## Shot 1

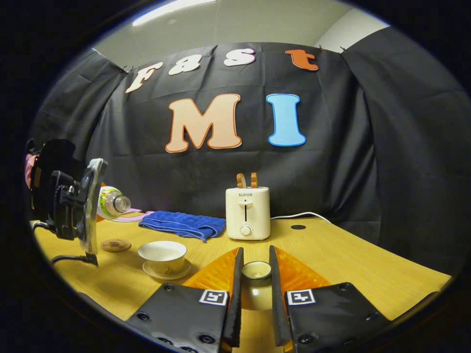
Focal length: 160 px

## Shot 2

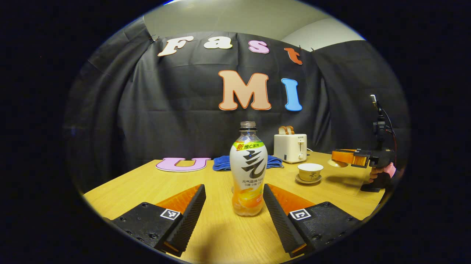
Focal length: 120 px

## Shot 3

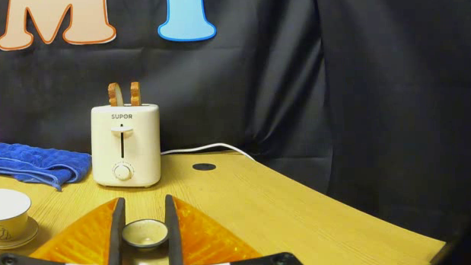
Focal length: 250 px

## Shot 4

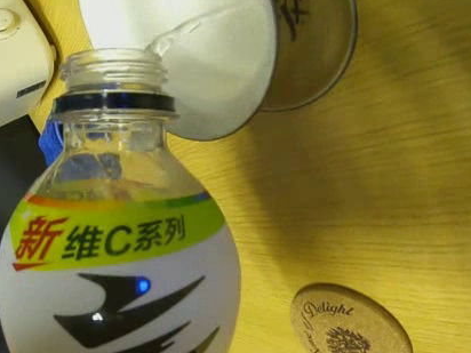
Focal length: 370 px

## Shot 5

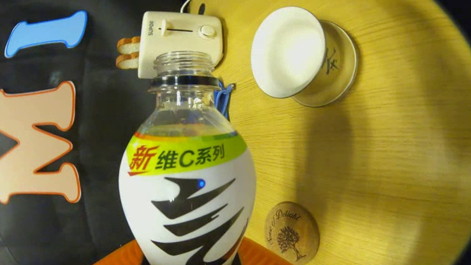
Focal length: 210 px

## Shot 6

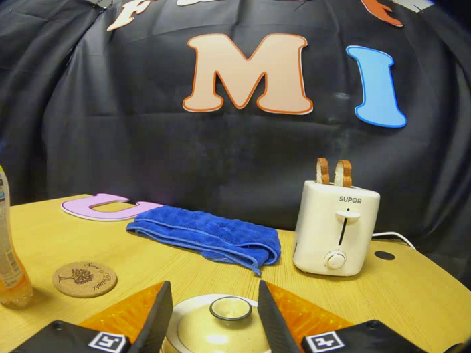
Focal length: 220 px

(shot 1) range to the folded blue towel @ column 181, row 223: 55.7 centimeters
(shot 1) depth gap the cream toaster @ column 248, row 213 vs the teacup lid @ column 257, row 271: 34.6 centimeters
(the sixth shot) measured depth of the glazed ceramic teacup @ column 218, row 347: 9.5 centimeters
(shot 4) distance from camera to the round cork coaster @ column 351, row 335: 24.9 centimeters
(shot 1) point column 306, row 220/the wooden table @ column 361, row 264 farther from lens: point column 306, row 220
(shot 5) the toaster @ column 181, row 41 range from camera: 38.8 centimeters
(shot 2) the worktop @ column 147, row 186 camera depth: 27.8 centimeters
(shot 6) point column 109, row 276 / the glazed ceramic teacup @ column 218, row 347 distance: 23.3 centimeters
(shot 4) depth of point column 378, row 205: 19.1 centimeters
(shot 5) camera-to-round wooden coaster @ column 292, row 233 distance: 23.2 centimeters
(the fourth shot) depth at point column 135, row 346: 5.8 centimeters
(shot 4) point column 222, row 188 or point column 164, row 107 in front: point column 164, row 107
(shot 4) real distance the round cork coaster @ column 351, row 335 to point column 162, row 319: 24.0 centimeters
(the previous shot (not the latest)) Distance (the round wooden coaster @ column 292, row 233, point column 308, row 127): 15.5 centimeters
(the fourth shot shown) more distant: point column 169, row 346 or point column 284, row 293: point column 284, row 293
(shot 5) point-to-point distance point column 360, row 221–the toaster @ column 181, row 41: 45.7 centimeters
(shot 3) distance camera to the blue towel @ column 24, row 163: 39.1 centimeters
